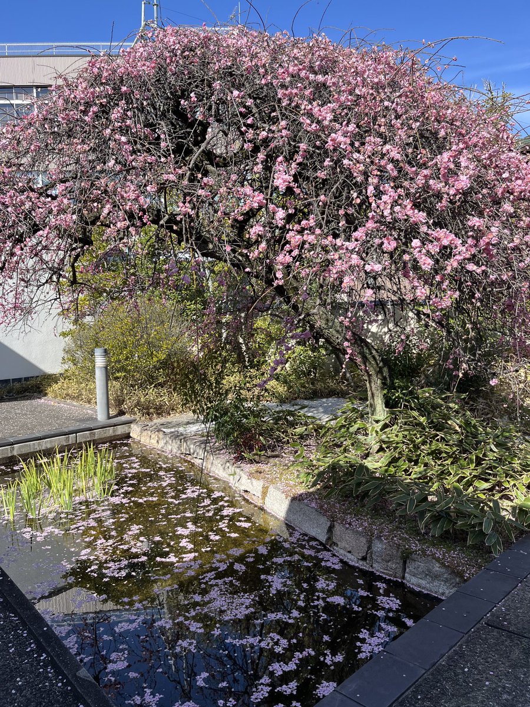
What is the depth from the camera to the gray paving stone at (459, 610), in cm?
233.8
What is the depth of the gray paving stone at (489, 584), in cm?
254.7
